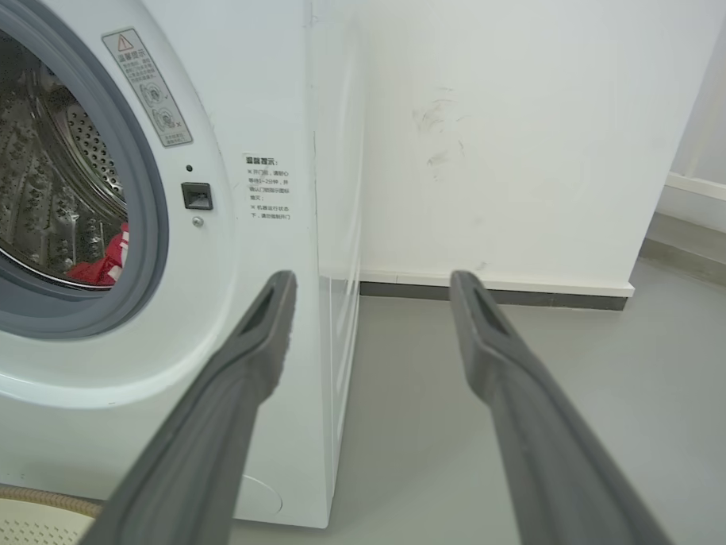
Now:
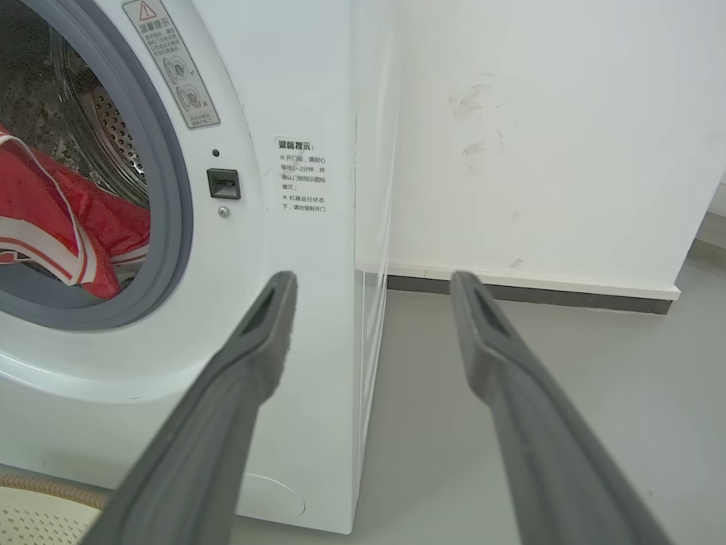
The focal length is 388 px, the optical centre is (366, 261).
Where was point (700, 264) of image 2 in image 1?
[653, 262]
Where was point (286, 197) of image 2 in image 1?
[254, 207]
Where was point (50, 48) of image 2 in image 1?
[22, 67]
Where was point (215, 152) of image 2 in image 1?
[188, 167]
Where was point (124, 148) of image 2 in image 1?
[97, 164]
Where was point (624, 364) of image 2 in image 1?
[584, 358]
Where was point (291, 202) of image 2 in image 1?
[259, 212]
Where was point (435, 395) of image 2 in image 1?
[407, 394]
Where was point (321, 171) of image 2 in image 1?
[285, 183]
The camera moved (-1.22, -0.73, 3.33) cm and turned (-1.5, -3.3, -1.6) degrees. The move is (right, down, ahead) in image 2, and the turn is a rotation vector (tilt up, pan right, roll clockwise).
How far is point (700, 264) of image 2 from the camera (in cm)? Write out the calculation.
Match in image 1: (653, 262)
Lens distortion: too large to triangulate
Depth ≈ 111.9 cm
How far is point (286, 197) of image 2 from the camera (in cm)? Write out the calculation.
Match in image 1: (254, 207)
Lens distortion: small
With the camera's turn undone = (254, 207) rotated by (1.5, 3.3, 1.6) degrees = (279, 195)
Shift in x = 279 − 286 = -7 px, too small to triangulate
Depth ≈ 26.1 cm
